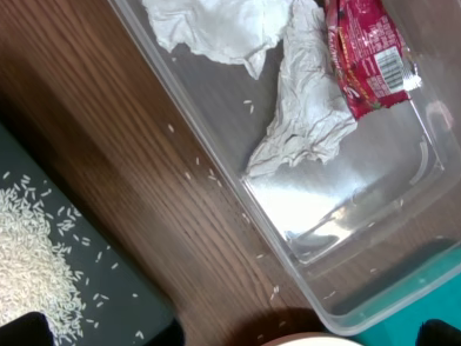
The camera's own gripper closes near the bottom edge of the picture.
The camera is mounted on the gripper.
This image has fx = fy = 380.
Q1. how much the gripper must go left-right, up-down and front-back for touching the red wrapper @ (366, 42), in cm? Positive means right and up and forward.
A1. [9.8, 5.2, 23.5]

